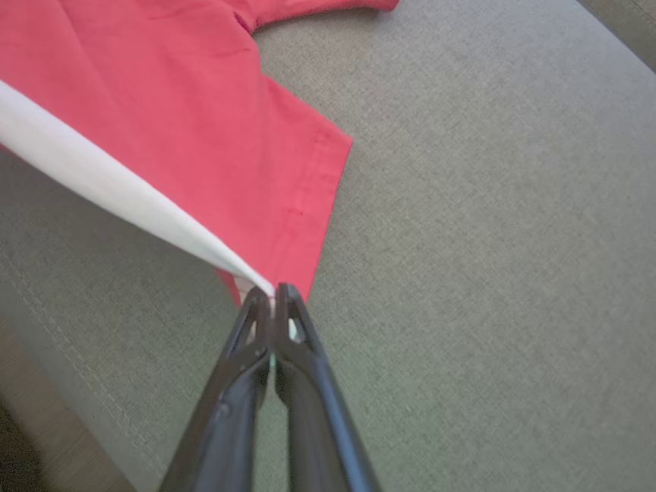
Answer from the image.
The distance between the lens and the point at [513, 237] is 233 millimeters.
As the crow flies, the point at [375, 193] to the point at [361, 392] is 107 millimeters.
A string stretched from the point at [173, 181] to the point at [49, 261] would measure 87 millimeters.
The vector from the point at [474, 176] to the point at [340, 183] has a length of 82 millimeters.
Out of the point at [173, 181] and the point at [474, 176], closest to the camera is the point at [173, 181].
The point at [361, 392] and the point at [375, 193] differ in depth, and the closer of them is the point at [361, 392].
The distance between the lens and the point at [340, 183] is 214 millimeters.
